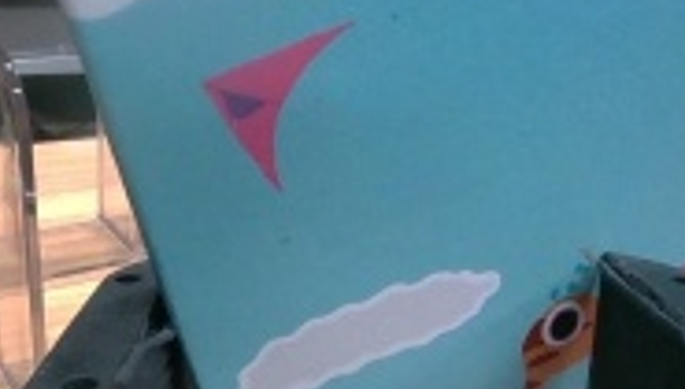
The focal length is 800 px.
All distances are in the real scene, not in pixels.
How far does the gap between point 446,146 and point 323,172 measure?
0.014 metres

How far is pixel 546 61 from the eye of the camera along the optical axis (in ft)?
0.283

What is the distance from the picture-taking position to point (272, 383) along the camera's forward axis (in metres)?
0.086

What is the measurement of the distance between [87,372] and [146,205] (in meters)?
0.016

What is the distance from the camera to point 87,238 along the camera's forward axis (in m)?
0.371

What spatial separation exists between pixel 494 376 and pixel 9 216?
0.175m

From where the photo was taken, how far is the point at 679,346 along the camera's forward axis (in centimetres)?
7.8

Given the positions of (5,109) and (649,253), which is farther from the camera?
(5,109)

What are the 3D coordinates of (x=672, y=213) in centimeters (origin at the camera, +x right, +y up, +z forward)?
(4.1, -0.3, 10.2)

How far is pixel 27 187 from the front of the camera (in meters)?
0.215

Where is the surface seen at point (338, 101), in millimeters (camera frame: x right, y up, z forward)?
(0, 9, 78)

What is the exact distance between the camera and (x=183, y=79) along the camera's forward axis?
0.071 meters

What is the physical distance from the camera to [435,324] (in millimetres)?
93

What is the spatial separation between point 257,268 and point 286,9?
25mm

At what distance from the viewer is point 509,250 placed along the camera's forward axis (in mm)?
94

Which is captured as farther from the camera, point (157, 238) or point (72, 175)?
point (72, 175)

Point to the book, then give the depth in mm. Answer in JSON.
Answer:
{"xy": [642, 105], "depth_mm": 94}
